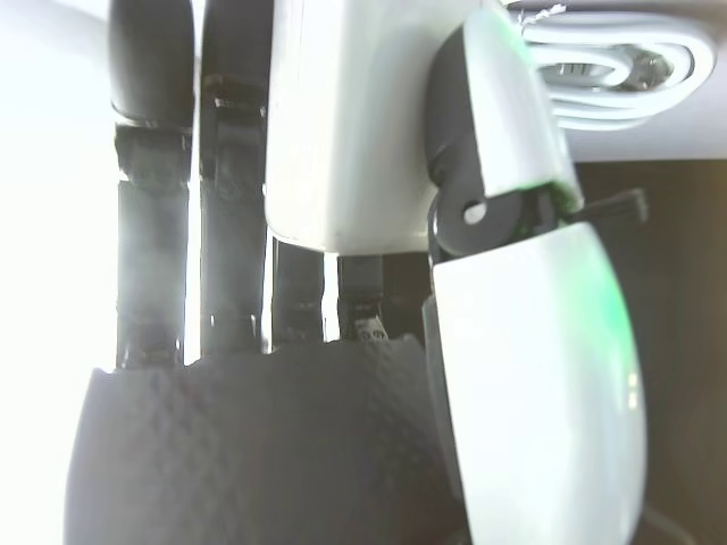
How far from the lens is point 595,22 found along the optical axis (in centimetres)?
15.8

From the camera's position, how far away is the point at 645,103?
0.619ft

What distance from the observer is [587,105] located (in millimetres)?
197

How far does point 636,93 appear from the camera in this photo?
0.620 ft
